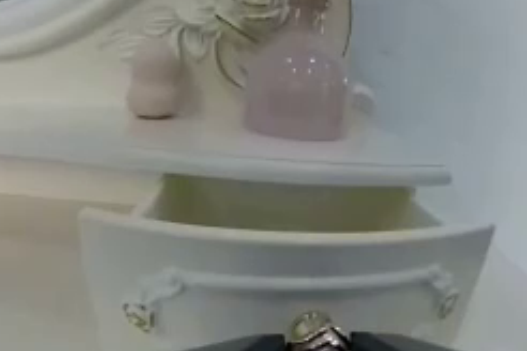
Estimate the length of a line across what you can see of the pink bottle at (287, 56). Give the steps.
Real size ≈ 5.9 cm
Edge pixels: (254, 55), (342, 60)
Size in the image = √((342 - 254)² + (60 - 55)²) = 88 px
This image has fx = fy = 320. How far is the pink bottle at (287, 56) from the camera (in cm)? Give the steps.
Distance from the camera = focal length × real size / size in the image = 320 × 5.9 / 88 = 21.5 cm
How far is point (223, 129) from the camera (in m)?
0.209
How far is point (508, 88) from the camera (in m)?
0.375
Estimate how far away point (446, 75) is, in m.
0.359
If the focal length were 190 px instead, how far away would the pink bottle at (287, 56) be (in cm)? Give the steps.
Distance from the camera = focal length × real size / size in the image = 190 × 5.9 / 88 = 12.7 cm
